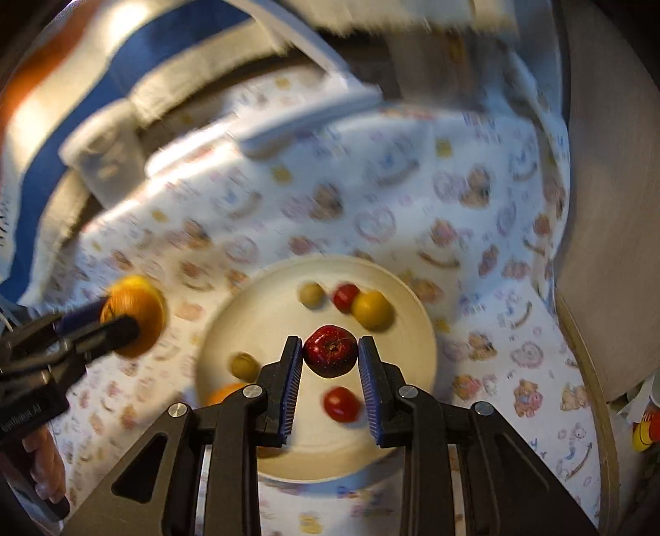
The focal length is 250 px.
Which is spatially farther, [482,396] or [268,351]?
[268,351]

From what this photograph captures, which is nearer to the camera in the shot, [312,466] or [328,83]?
[312,466]

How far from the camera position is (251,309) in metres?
0.239

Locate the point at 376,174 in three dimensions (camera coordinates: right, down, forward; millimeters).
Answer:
(37, -82, 188)

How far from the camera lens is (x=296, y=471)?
0.417 ft

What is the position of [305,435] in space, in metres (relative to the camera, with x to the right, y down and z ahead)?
(-0.018, 0.114, 0.158)

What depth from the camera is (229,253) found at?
0.792 feet

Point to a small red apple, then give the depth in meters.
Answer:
(330, 351), 0.108 meters

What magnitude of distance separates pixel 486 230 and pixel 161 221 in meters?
0.308

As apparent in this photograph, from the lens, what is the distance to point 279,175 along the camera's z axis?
0.186 metres

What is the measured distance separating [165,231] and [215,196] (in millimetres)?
77

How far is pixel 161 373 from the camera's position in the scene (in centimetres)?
21.9

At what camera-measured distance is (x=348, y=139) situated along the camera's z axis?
0.549 ft

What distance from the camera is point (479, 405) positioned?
0.061 meters

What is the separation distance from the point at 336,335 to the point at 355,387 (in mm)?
84

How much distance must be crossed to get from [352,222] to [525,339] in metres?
0.204

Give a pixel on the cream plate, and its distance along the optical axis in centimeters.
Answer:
[256, 313], 23.8 centimeters

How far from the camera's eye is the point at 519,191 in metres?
0.179

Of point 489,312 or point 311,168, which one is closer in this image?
point 311,168
